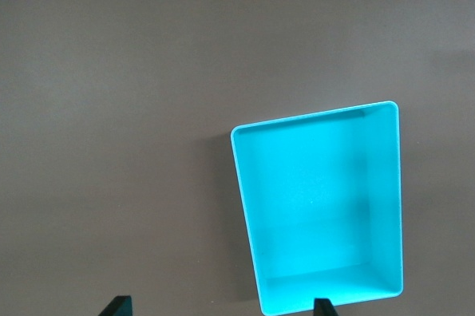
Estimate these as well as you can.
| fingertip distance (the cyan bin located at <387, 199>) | 407 mm |
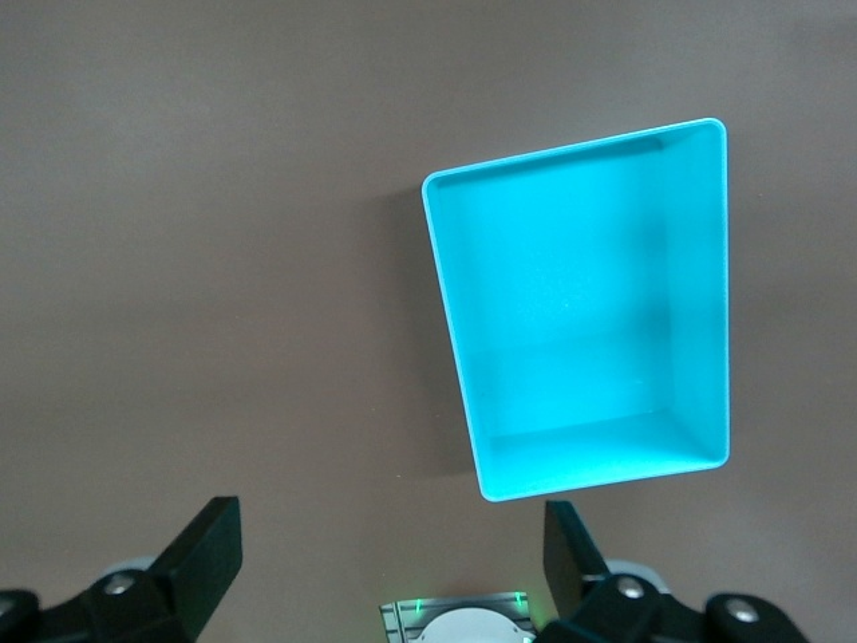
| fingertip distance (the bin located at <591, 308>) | 431 mm |
